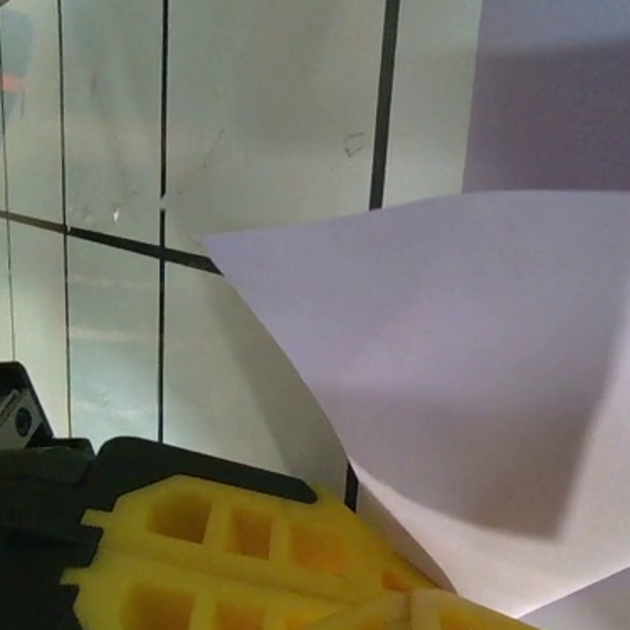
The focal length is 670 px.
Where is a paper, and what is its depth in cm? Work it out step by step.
Position in the image: (568, 383)
Opposite edges: (570, 194), (570, 592)
Apparent span = 592 - 194 = 398 px
Real span: about 5.8 cm
Depth = focal length * real span / apparent span = 670 * 5.8 / 398 = 9.8 cm
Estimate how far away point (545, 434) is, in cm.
10.1
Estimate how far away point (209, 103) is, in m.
0.171
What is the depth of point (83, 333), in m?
0.268
